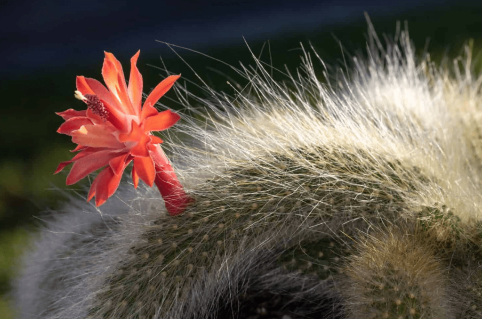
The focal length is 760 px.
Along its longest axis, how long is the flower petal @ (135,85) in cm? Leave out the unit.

1.9

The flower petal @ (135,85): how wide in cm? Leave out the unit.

0.5

